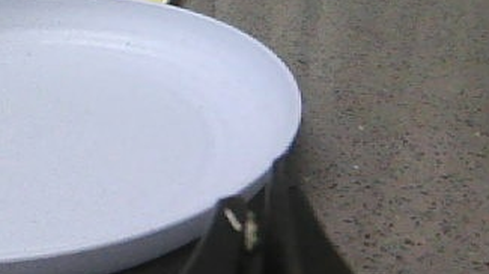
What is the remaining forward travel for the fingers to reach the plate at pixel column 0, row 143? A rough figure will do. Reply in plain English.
For the fingertips to be even with the plate at pixel column 0, row 143, the arm must advance 19 cm.

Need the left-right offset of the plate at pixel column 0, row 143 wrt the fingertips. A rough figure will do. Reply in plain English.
The arm's lateral step to align the jaws with the plate at pixel column 0, row 143 is 11 cm left.

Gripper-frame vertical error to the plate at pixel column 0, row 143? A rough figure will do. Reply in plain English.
In the end effector's frame, the vertical correction needed to align with the plate at pixel column 0, row 143 is 8 cm down.

